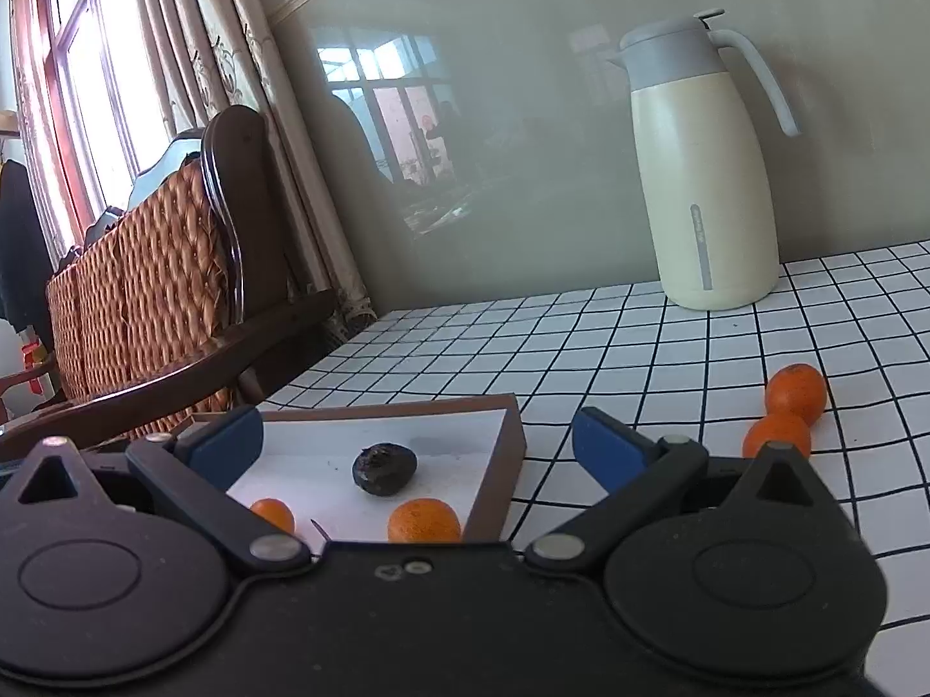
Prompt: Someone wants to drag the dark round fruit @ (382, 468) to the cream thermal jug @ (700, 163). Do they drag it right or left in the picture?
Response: Right

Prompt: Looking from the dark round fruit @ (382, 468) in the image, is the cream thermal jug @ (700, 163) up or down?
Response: Up

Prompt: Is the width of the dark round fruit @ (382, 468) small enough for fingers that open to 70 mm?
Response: Yes

